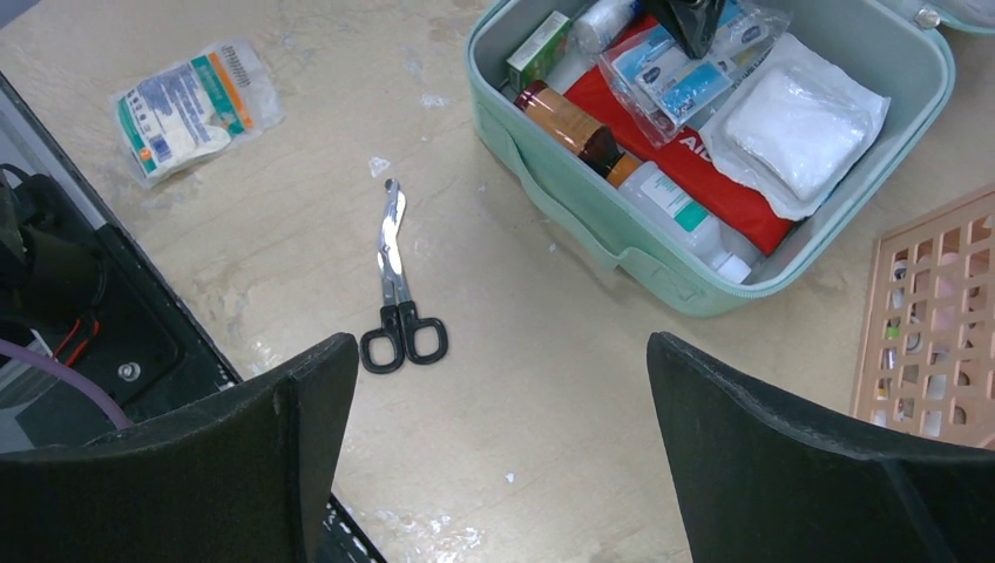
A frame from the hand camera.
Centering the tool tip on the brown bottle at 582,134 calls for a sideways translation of 0.05 m right.
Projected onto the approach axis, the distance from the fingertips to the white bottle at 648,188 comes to 0.18 m.
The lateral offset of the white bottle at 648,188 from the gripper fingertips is 0.09 m right.
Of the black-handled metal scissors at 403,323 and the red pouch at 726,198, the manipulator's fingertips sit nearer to the black-handled metal scissors.
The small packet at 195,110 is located 0.39 m from the end effector's fingertips.
